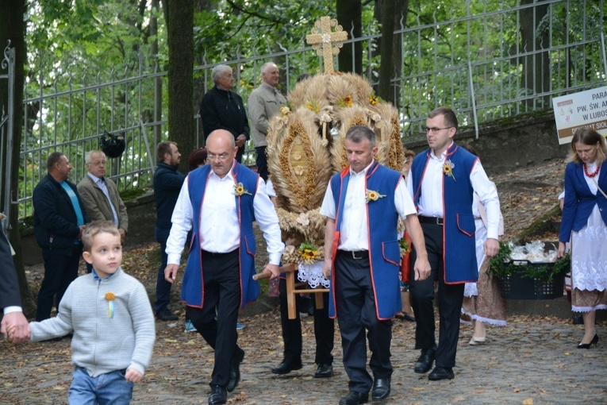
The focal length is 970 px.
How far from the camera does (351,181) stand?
713 centimetres

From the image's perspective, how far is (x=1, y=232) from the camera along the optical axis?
5332 millimetres

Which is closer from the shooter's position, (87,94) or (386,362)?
(386,362)

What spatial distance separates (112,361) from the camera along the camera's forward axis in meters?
5.32

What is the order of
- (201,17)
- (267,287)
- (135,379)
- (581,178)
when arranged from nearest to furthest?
(135,379)
(581,178)
(267,287)
(201,17)

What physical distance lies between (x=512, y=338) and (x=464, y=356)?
3.55 ft

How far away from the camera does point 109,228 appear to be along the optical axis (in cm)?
541

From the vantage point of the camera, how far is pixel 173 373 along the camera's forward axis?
8.51 m

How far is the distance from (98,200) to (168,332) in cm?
177

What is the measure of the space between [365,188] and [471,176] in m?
1.05

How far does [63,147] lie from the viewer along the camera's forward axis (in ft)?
47.3

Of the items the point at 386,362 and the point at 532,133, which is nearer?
the point at 386,362

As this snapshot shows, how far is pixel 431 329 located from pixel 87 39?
36.5ft

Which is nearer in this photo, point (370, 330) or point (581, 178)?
point (370, 330)

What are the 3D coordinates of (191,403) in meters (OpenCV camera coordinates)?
(-0.82, 1.47, 7.14)

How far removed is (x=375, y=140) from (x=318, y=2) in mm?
11159

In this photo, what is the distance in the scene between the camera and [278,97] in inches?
479

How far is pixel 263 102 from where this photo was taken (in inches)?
475

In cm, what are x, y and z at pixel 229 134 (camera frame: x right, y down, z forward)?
(-55, -51, 728)

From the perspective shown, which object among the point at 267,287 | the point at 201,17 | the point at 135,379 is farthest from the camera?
the point at 201,17

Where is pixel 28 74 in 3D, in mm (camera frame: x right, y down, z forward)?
(-6633, -3096, 23516)

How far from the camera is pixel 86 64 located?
2683 centimetres

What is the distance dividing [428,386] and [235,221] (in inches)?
75.3
